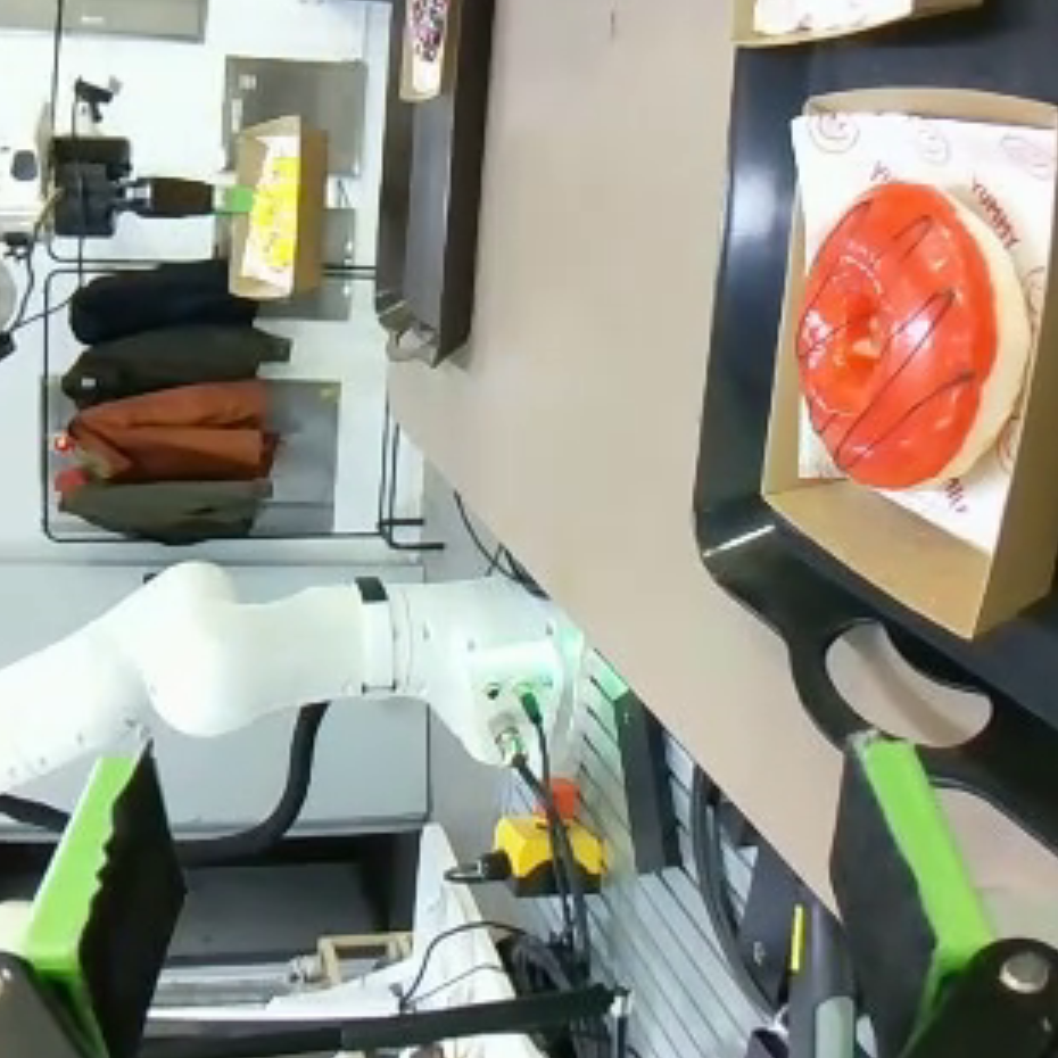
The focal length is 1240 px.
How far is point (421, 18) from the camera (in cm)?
102.2
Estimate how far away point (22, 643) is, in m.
4.38
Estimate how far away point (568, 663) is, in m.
1.11
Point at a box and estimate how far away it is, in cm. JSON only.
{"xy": [967, 588], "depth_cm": 33.5}
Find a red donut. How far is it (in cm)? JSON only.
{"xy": [916, 332], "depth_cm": 34.5}
